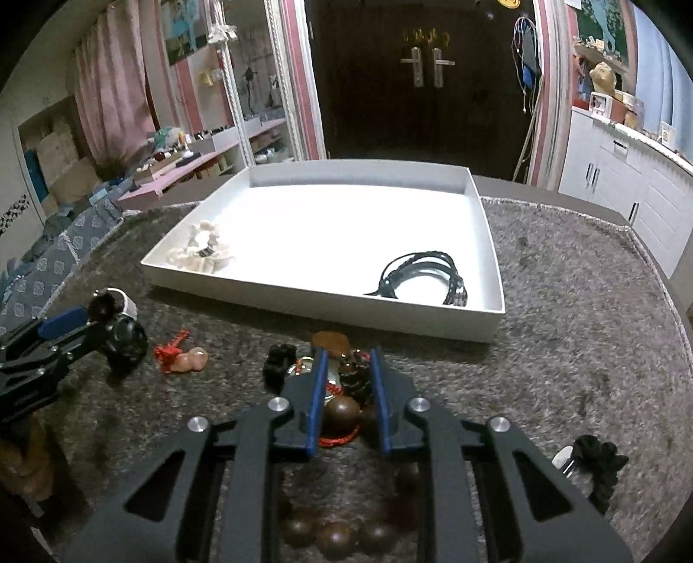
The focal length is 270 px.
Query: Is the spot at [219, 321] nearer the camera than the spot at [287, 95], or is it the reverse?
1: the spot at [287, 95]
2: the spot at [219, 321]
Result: 2: the spot at [219, 321]
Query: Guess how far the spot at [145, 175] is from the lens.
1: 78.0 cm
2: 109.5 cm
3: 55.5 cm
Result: 2: 109.5 cm
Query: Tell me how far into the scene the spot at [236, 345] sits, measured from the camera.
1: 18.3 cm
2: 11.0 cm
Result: 1: 18.3 cm
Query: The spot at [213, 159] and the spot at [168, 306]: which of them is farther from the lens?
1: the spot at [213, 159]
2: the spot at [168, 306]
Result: 1: the spot at [213, 159]
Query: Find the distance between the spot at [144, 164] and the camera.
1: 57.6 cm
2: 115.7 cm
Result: 2: 115.7 cm
